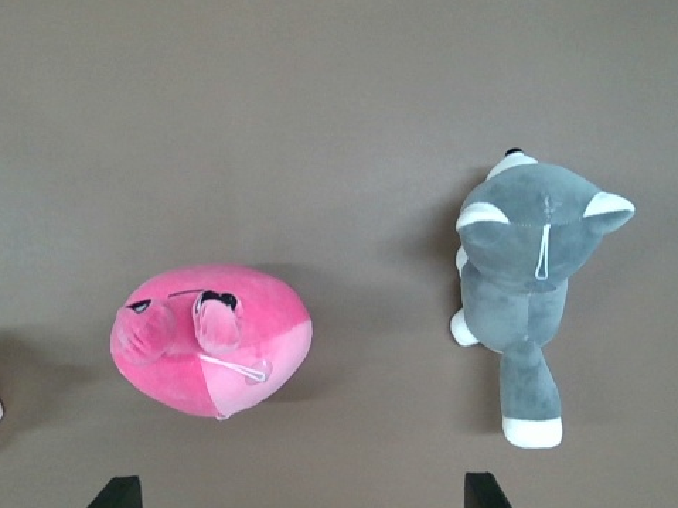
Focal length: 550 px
depth reading for the spot at (176,17) (inches): 23.8
depth offset the spot at (664,334) relative to the spot at (532,273) (inches): 5.0
distance from the spot at (664,334) to the spot at (532,273) (inches): 9.5
the spot at (450,220) depth estimate (inches): 23.5
camera depth of the spot at (406,163) (inches): 23.5
the spot at (197,452) depth from viewpoint (inches): 24.1
distance between the spot at (422,429) and the spot at (176,17) (inches): 20.7
